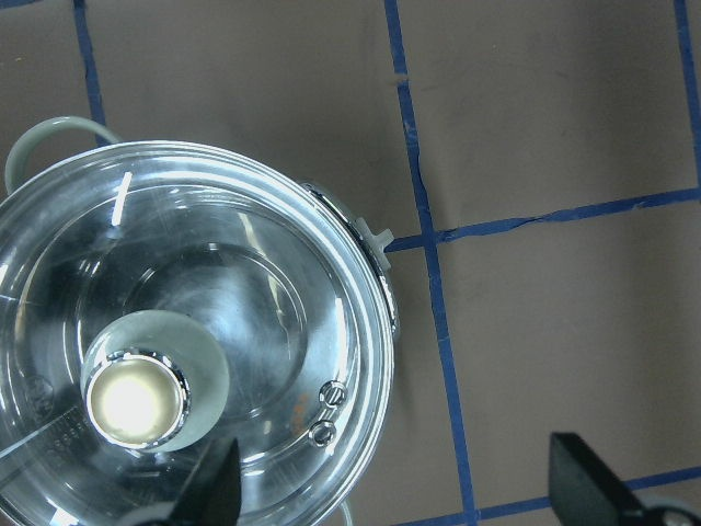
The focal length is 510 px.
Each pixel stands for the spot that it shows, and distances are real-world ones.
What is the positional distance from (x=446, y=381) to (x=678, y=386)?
0.650 ft

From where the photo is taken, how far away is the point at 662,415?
429mm

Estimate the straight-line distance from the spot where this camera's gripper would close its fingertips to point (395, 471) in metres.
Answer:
0.288

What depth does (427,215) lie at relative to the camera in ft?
1.355

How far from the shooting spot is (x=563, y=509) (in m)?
0.135

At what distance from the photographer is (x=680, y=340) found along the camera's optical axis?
42.6 cm

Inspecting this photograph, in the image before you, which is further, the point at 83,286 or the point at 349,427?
the point at 83,286

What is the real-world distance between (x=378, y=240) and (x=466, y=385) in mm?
177

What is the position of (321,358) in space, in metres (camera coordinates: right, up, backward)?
(-0.021, -0.065, -0.347)

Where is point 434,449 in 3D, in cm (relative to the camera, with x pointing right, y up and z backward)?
(6.8, -15.5, -42.3)

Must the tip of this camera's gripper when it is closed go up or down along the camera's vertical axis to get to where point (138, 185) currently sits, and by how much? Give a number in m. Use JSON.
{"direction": "up", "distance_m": 0.101}

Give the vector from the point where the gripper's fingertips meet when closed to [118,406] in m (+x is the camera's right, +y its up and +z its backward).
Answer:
(-0.110, -0.003, -0.054)

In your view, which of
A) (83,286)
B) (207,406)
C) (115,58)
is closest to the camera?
(207,406)

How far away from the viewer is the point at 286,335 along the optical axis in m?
0.361

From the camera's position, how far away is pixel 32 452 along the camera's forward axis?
0.958ft

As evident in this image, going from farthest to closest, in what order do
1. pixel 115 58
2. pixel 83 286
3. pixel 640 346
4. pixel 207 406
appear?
pixel 640 346
pixel 115 58
pixel 83 286
pixel 207 406

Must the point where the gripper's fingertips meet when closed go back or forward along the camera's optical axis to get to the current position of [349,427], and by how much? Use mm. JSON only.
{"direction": "forward", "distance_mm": 134}

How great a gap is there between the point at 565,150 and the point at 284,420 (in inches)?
11.94

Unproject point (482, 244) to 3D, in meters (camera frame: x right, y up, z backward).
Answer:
(0.106, 0.015, -0.416)

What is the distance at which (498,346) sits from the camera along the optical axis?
0.421 metres

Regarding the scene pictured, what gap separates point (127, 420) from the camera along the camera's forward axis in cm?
21.5

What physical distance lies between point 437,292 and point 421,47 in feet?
0.643

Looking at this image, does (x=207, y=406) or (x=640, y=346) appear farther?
(x=640, y=346)

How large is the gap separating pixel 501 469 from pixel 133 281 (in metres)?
0.327

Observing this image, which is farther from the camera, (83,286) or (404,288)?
(404,288)

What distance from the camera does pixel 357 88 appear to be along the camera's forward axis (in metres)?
0.405

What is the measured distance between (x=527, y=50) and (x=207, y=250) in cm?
29.5
